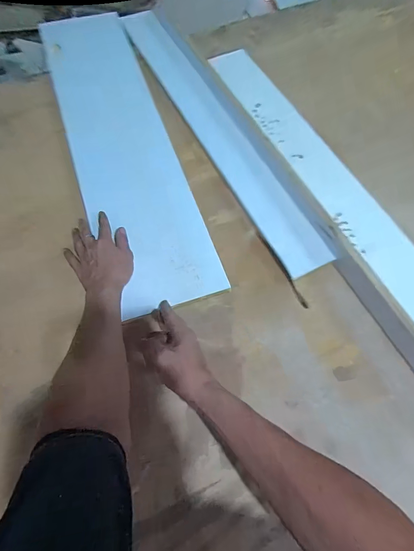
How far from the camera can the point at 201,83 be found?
0.771 metres

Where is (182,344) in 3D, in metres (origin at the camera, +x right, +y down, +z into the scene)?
(-0.031, 0.089, 0.428)

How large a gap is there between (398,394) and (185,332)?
35.5cm

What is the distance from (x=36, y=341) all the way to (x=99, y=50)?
0.699 m

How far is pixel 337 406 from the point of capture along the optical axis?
0.520m

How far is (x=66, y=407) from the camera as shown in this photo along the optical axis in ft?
1.079

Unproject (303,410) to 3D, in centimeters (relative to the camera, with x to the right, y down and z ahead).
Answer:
(14.9, 20.9, 51.7)

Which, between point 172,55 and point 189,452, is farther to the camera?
point 172,55

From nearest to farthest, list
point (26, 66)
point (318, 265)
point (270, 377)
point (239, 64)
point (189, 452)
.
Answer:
point (189, 452)
point (270, 377)
point (318, 265)
point (239, 64)
point (26, 66)

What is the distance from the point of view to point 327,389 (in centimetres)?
53.0

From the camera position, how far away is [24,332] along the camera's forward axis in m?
0.563

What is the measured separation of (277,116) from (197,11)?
174.1 centimetres

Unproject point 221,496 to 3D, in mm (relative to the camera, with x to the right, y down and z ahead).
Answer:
(19, 304, 460)

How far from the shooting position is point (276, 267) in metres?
0.606

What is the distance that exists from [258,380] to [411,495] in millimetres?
255

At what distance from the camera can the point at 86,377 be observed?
363mm

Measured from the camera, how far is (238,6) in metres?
2.042

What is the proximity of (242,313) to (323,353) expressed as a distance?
149 mm

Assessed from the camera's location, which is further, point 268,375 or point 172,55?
point 172,55

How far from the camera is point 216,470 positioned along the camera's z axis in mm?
472

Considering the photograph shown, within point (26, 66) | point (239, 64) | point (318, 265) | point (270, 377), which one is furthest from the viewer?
point (26, 66)

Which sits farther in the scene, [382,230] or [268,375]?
[382,230]

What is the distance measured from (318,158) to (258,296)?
0.333 m
